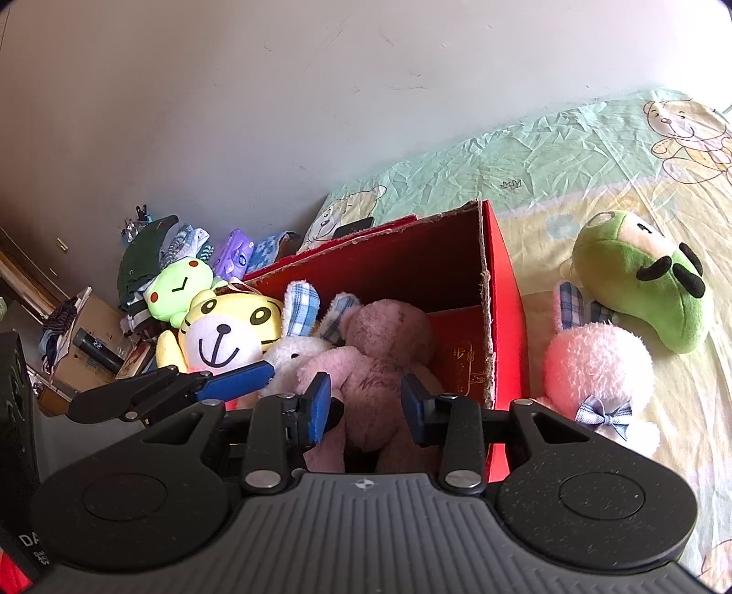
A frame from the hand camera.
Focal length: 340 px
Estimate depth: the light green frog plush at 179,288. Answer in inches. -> 20.9
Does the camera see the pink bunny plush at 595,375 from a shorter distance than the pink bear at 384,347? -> yes
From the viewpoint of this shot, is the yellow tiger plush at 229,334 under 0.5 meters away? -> yes
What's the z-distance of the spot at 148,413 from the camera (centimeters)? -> 14.6
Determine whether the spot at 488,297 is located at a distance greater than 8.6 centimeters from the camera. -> yes
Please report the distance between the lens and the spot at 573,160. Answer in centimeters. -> 36.6
